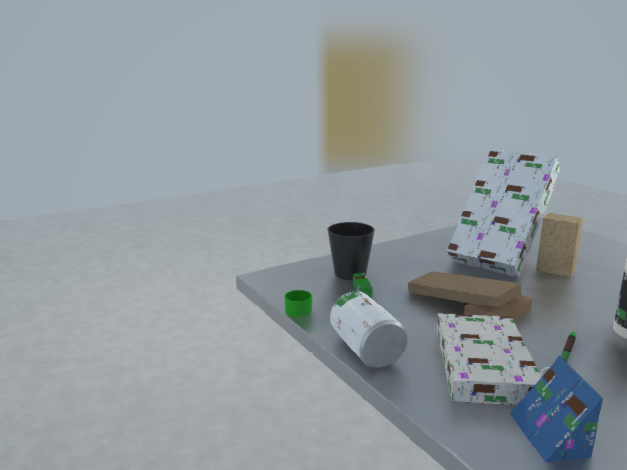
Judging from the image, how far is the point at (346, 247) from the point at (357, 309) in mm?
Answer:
Roughly 256 mm
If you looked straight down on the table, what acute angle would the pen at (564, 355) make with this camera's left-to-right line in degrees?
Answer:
Roughly 58 deg
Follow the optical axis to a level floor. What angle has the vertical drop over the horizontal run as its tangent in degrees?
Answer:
Roughly 19 deg
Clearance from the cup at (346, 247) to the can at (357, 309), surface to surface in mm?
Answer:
Roughly 187 mm
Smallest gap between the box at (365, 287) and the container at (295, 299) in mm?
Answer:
Roughly 94 mm
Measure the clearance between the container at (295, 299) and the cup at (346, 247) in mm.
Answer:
Roughly 128 mm
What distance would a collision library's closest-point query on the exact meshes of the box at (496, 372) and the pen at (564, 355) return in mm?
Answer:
Roughly 44 mm
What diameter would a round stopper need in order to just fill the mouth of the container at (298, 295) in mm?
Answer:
Roughly 43 mm
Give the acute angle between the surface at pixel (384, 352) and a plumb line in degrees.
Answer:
Roughly 0 deg
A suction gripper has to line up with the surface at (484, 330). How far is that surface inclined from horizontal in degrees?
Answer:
Roughly 0 deg
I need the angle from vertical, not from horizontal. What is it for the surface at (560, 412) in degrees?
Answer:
Roughly 35 deg
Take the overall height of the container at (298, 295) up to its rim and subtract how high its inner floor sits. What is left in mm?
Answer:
Roughly 25 mm
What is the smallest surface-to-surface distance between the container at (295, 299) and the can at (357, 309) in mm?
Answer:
Roughly 82 mm
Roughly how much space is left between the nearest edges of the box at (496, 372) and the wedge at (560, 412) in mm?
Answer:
Roughly 7 mm
